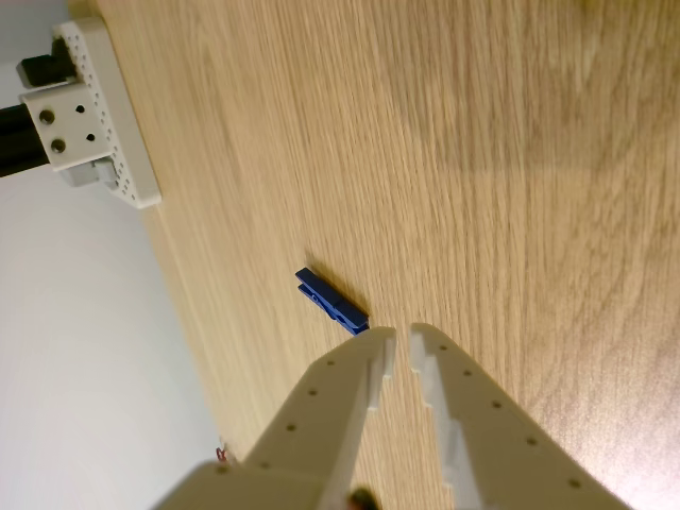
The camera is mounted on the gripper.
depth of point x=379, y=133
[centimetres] Close to 16.2 cm.
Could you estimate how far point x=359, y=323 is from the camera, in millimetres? Somewhere near 214 mm.
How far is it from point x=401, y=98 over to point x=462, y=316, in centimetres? Looks like 7.9 cm.
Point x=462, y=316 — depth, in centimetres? About 16.8 cm.
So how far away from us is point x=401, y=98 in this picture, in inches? Depth: 5.8 in.
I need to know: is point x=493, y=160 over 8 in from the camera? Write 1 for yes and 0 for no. 0
